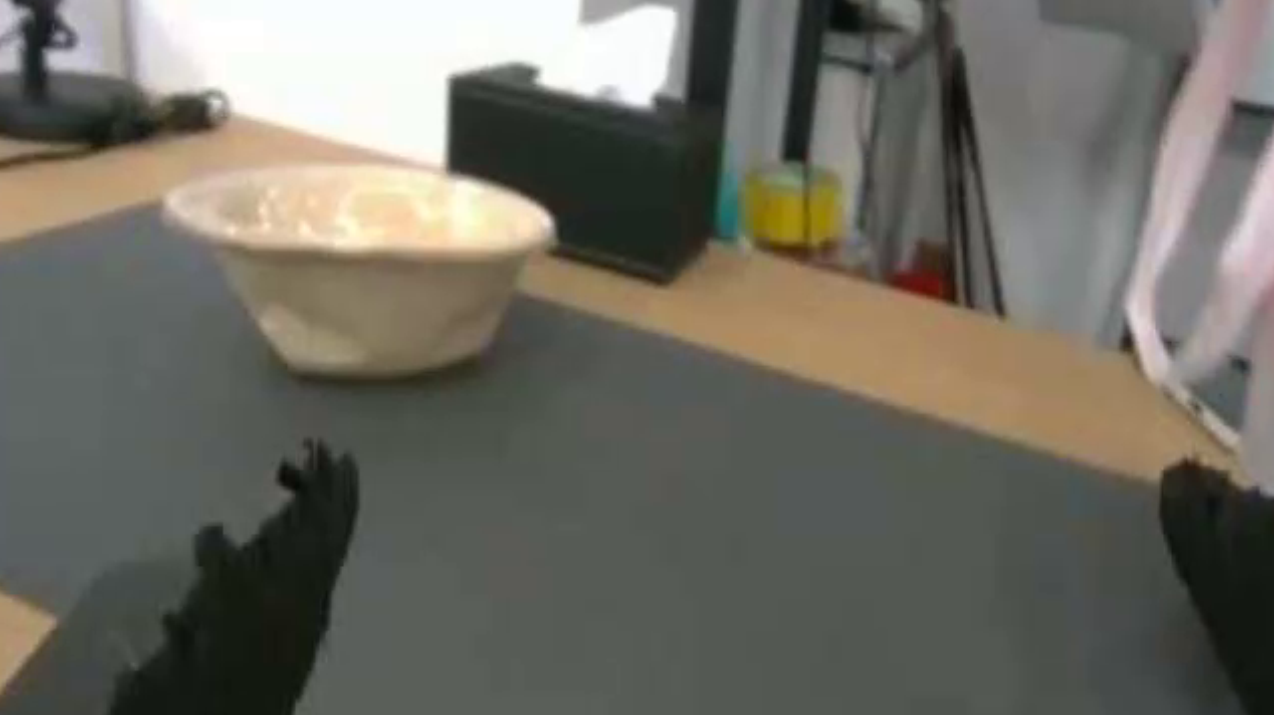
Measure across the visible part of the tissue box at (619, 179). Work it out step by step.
Actual size ≈ 21.6 cm
Edges: (449, 140), (715, 202)
Apparent size = √((715 − 449)² + (202 − 140)²) = 273 px
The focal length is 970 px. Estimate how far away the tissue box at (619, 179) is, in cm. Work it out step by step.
Depth = focal length × actual size ÷ apparent size = 970 × 21.6 ÷ 273 = 76.7 cm
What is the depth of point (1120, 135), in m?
2.82
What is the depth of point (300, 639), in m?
0.11
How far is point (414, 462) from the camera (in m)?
0.49
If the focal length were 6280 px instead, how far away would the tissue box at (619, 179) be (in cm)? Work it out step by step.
Depth = focal length × actual size ÷ apparent size = 6280 × 21.6 ÷ 273 = 496.9 cm
